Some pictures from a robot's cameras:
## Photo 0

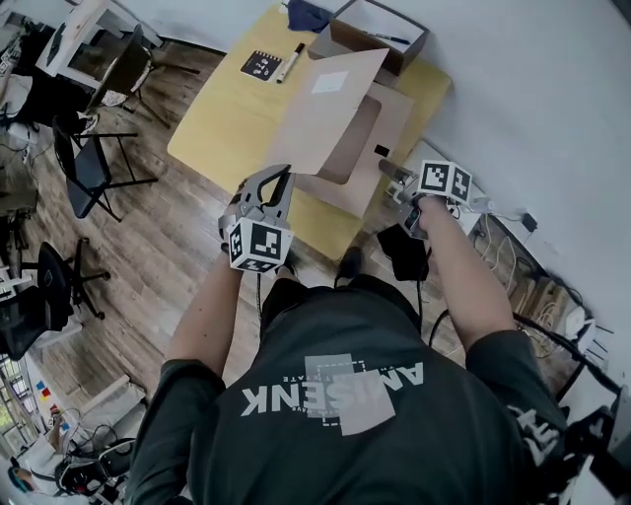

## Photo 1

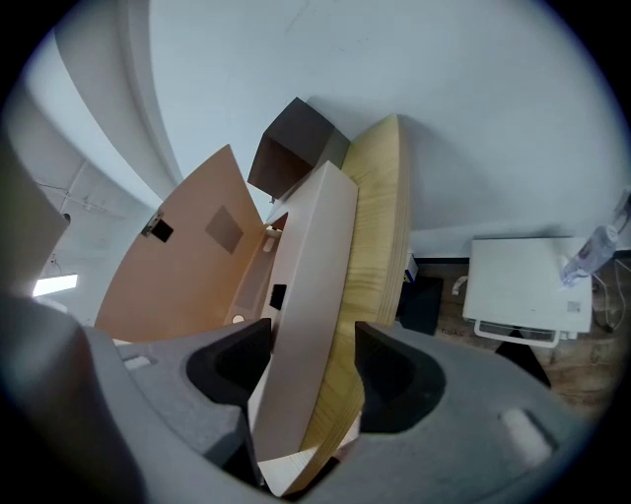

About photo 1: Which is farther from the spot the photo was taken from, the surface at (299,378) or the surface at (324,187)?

surface at (324,187)

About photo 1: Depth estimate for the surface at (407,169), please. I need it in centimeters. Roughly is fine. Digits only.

16

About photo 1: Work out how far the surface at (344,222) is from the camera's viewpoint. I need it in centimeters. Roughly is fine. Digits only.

16

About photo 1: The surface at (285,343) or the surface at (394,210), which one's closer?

surface at (285,343)

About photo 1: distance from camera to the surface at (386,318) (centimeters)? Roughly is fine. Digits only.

11

